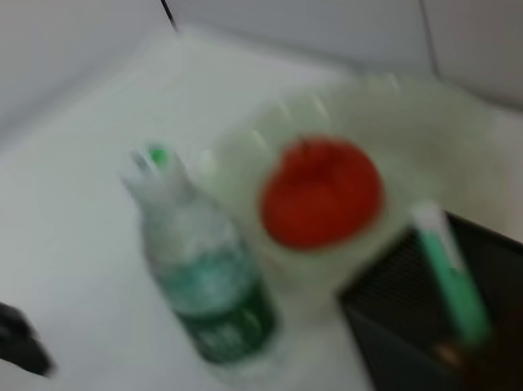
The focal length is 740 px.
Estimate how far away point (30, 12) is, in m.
0.842
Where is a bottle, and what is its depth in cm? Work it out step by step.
Location: (201, 261)
Edges: (154, 278), (238, 232)
Size in the image = √((238 − 154)² + (278 − 232)²) = 96 px
Physical size ≈ 5.6 cm
Distance from the camera = focal length × physical size ÷ size in the image = 740 × 5.6 ÷ 96 = 43.2 cm
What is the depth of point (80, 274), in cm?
66.0
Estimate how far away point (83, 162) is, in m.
0.823
